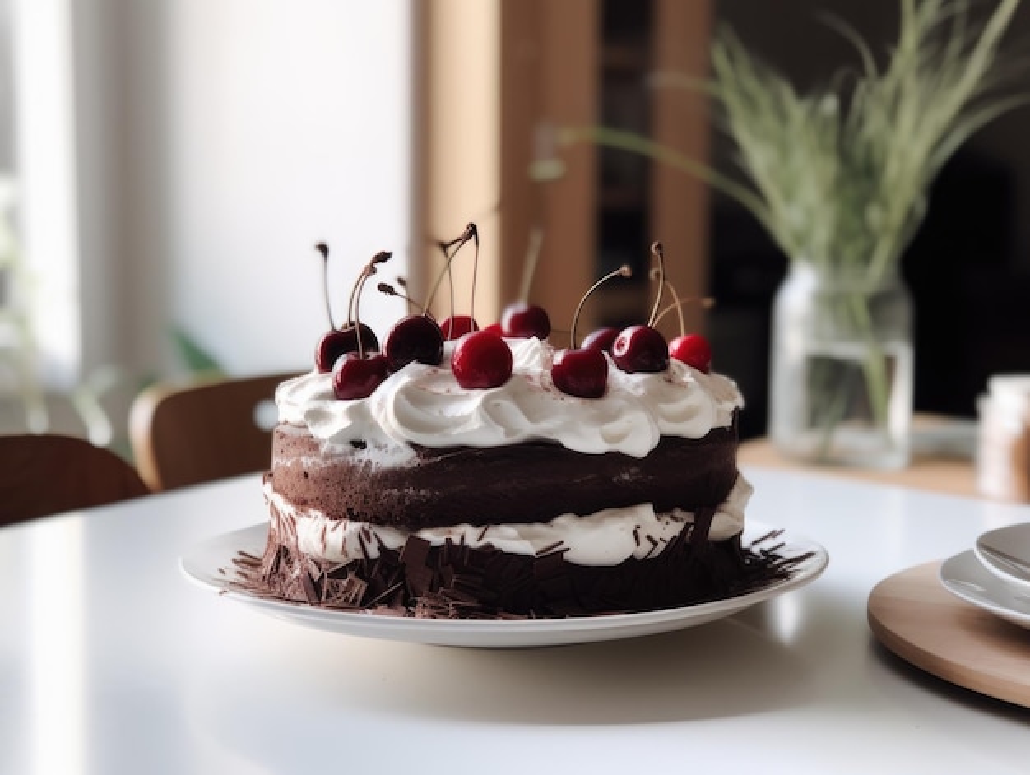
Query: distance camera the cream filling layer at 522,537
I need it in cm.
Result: Its depth is about 86.2 cm.
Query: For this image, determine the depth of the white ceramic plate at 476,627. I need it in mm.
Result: Roughly 818 mm from the viewpoint.
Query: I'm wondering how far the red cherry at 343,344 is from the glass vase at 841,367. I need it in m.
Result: It's about 0.805 m.
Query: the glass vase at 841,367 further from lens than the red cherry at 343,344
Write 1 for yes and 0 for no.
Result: 1
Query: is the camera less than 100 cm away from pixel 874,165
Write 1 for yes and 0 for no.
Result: 0
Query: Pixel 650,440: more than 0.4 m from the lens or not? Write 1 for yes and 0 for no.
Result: 1
